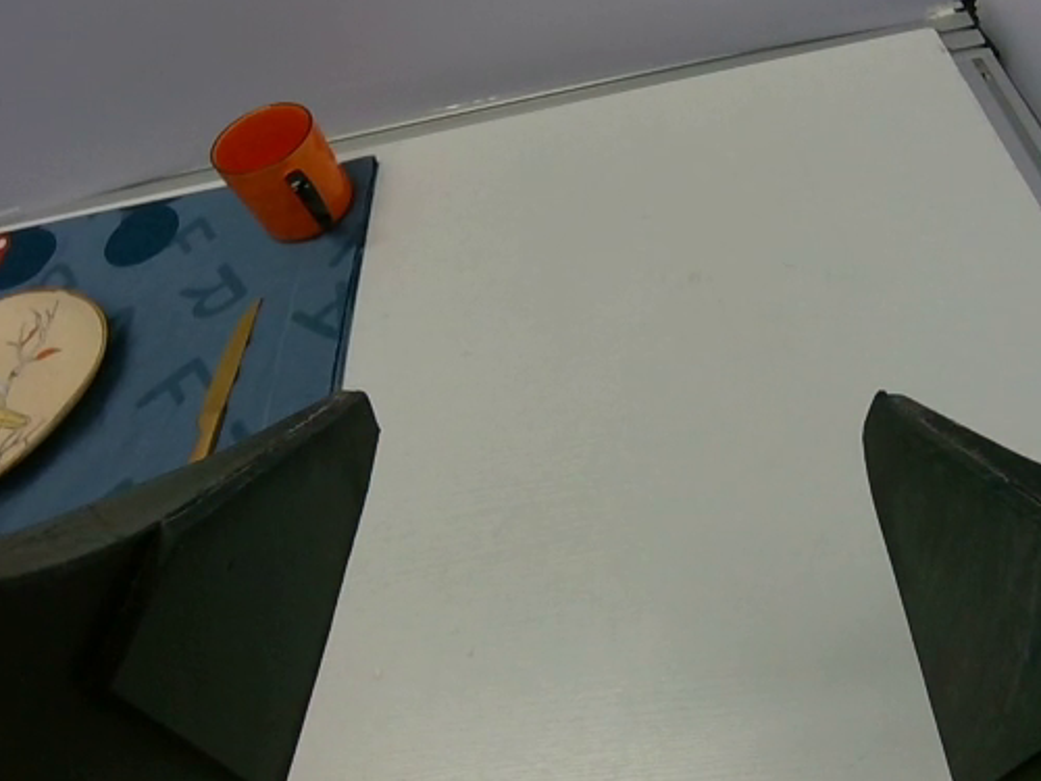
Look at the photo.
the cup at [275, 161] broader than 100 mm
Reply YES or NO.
NO
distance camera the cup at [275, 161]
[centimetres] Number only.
69.0
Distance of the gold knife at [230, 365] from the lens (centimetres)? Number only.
61.6
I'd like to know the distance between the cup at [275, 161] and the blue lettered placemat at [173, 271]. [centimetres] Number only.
13.3
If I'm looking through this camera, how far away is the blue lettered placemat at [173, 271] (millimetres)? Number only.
703
